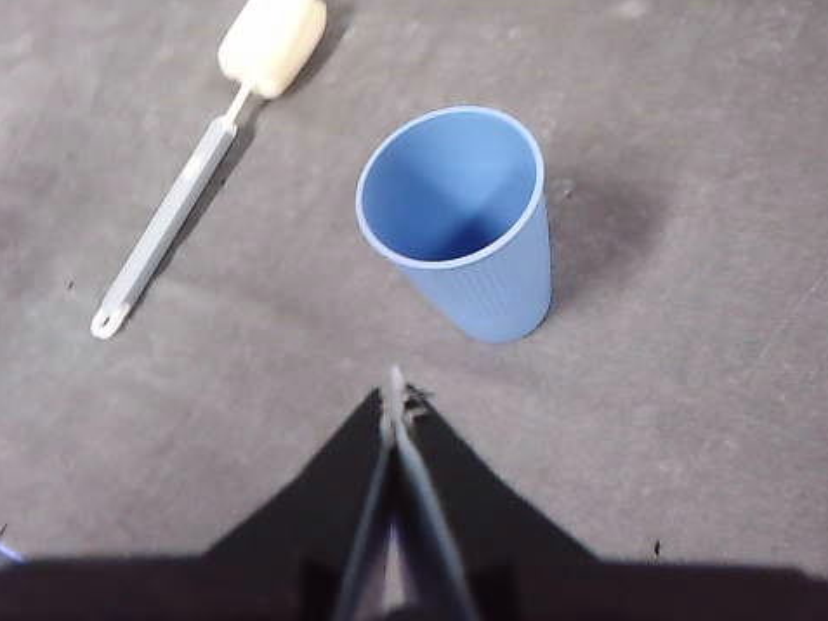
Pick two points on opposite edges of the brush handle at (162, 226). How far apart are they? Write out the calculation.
Actual size ≈ 17.8 cm
Edges: (97, 337), (234, 108)
Size in pixels = √((234 - 97)² + (337 - 108)²) = 267 px
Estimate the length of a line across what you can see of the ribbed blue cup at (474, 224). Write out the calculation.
Actual size ≈ 7.7 cm
Edges: (363, 232), (545, 220)
Size in pixels = √((545 - 363)² + (232 - 220)²) = 182 px
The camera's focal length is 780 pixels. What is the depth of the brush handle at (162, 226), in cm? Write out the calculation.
Depth = focal length × actual size / size in pixels = 780 × 17.8 / 267 = 52.0 cm
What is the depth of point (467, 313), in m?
0.37
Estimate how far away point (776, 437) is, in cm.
34.2
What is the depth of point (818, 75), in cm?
42.6
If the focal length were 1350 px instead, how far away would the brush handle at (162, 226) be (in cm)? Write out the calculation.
Depth = focal length × actual size / size in pixels = 1350 × 17.8 / 267 = 90.0 cm
